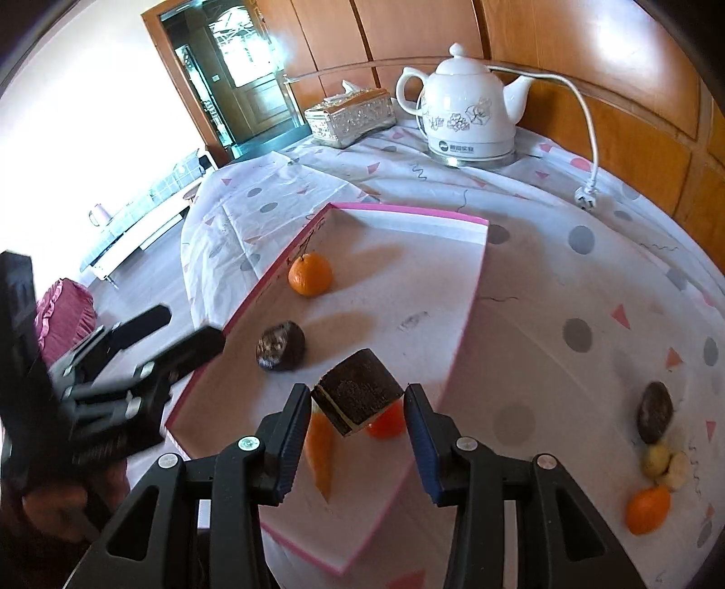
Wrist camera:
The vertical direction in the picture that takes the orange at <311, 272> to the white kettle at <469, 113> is up.
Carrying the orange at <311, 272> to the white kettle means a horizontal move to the right in the frame.
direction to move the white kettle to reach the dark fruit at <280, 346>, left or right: left
